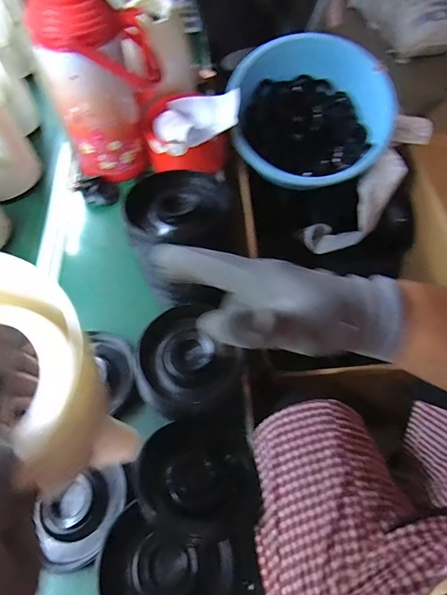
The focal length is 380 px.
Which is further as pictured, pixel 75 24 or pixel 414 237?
pixel 414 237

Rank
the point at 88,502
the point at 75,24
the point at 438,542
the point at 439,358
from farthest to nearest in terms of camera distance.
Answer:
the point at 75,24
the point at 88,502
the point at 438,542
the point at 439,358

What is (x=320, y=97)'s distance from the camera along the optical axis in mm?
1008

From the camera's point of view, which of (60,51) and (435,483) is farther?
(60,51)

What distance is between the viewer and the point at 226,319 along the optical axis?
218 mm

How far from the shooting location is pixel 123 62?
2.421 ft

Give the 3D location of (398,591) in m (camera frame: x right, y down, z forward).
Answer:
(0.135, 0.227, 0.293)

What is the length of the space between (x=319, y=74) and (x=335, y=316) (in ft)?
3.071

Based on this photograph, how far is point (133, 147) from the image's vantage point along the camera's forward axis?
839 mm

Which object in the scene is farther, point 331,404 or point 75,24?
point 75,24

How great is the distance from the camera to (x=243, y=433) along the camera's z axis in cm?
56.5

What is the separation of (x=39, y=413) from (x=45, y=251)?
2.017 ft

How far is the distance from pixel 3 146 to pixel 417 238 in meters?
0.926

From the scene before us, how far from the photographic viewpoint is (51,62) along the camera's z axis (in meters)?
0.665

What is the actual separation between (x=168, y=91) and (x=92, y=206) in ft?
1.026

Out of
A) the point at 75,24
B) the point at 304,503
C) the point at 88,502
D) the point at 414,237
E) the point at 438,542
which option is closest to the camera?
the point at 438,542

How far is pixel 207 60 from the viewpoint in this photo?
1.188 m

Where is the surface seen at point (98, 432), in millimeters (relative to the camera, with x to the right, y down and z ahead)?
(-124, 133, 375)

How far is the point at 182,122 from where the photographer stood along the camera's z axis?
826 mm

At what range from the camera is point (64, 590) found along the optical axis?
467mm

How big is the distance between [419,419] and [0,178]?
0.886 meters

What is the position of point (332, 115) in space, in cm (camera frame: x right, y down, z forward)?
(29.3, -49.0, 101.7)

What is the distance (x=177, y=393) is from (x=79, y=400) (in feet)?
1.021
